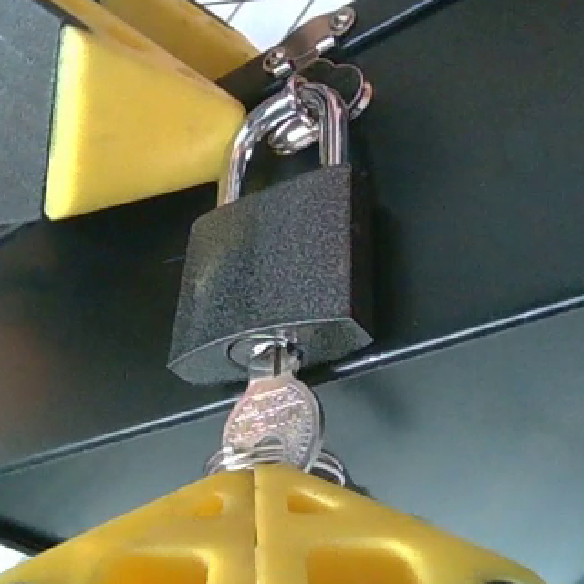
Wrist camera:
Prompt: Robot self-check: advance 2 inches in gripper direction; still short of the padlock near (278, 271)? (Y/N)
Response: N

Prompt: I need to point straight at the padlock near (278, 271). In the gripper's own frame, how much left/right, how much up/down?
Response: 0.1 inches to the right / 0.9 inches up

